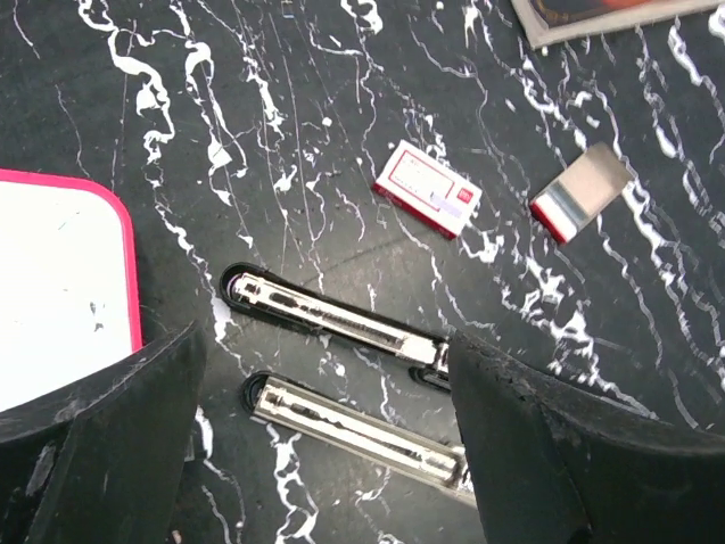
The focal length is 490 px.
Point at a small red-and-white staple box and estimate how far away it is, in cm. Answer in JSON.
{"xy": [429, 189], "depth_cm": 34.0}
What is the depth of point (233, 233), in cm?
32.6
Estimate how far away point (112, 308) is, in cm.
25.3
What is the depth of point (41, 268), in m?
0.234
